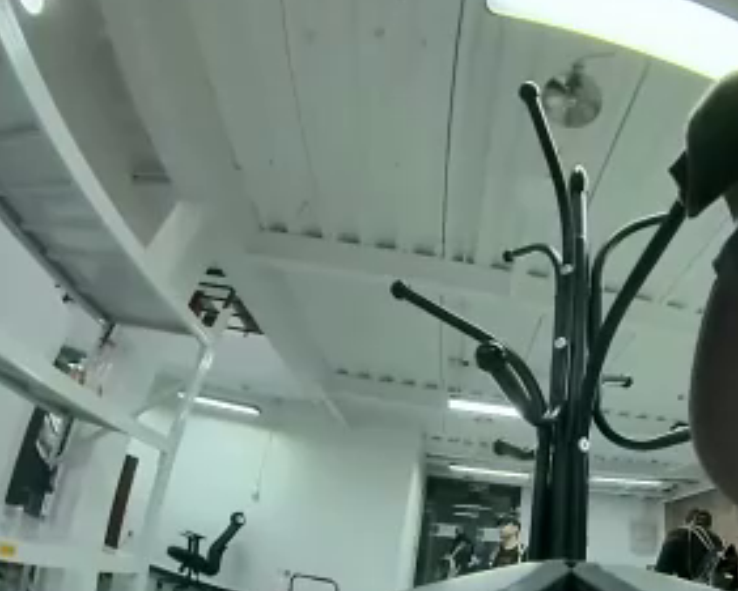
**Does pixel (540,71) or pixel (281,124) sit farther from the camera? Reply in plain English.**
Between pixel (540,71) and pixel (281,124), the object deeper in the scene is pixel (281,124).

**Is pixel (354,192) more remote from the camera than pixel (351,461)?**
No

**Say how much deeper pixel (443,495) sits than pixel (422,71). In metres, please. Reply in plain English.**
The depth of pixel (443,495) exceeds that of pixel (422,71) by 2.80 m.

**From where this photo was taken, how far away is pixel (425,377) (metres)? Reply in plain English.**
In this image, the depth of pixel (425,377) is roughly 3.79 m.

